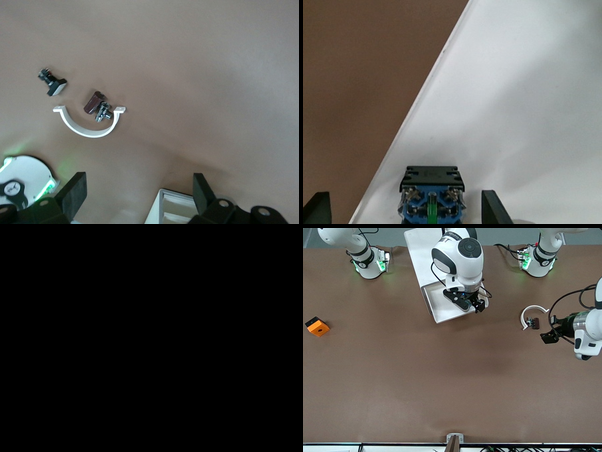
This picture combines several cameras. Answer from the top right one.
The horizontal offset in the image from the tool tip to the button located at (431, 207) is 0.6 inches right.
